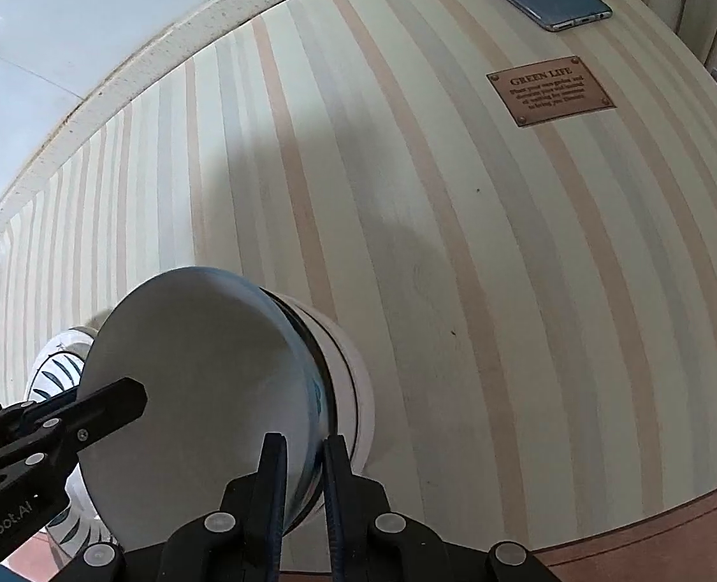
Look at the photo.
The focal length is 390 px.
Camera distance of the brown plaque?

Estimated at 20.6 cm.

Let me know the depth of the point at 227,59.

31.1 cm or so.

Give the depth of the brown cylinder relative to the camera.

I can't tell, because I don't see any brown cylinder.

